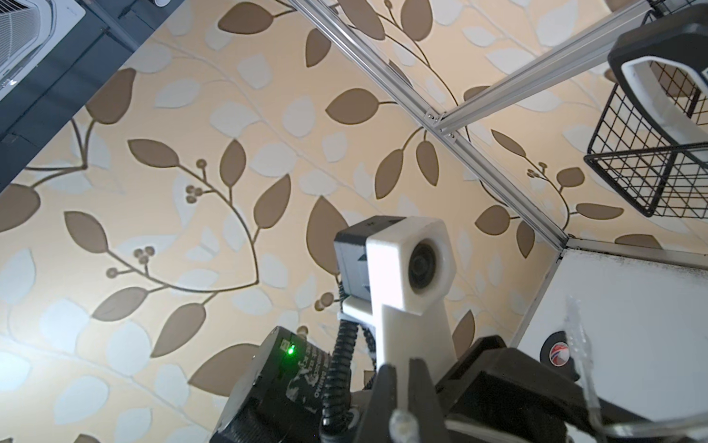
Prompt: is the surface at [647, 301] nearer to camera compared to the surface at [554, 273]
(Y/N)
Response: Y

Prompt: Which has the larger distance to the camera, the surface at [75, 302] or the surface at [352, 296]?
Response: the surface at [75, 302]

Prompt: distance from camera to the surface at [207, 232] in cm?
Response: I'd estimate 65.3 centimeters.

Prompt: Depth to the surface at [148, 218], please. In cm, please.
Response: About 64.0 centimeters from the camera.

